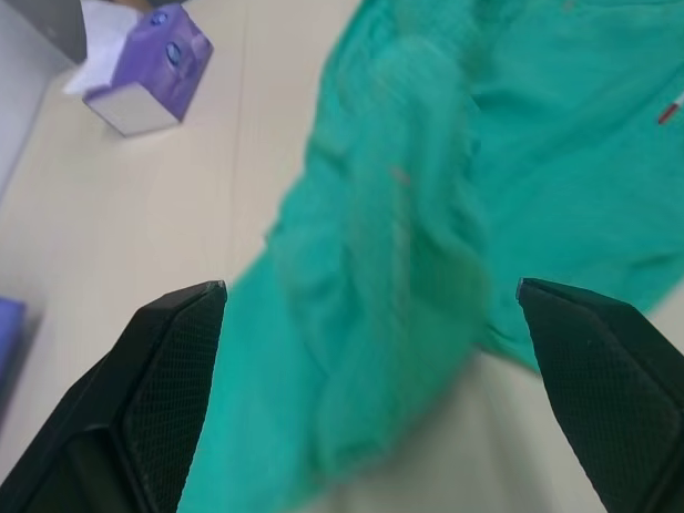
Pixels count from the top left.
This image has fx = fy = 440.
farther from camera (the surface at (255,109) vs the surface at (231,204)): The surface at (255,109).
the surface at (336,91) distance from viewpoint: 0.325 meters.
the surface at (11,212) distance to camera: 0.569 meters.
